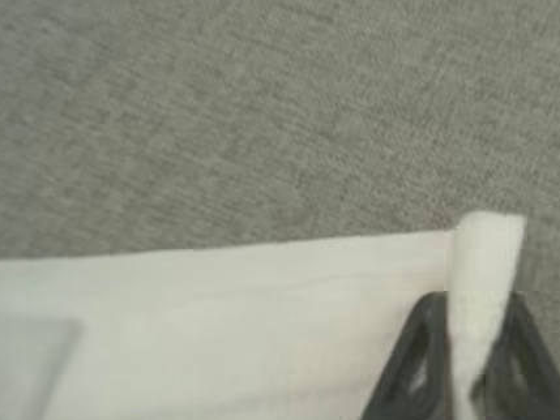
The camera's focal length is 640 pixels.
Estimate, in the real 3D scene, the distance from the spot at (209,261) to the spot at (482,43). 5.8 centimetres
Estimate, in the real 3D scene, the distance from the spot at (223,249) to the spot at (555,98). 5.9 centimetres
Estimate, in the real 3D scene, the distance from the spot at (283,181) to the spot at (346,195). 1.0 centimetres
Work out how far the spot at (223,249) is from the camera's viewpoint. 10.1 centimetres
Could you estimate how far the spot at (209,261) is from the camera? 10.1 centimetres
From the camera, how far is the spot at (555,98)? 10.1 centimetres
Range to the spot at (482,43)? 10.8 centimetres
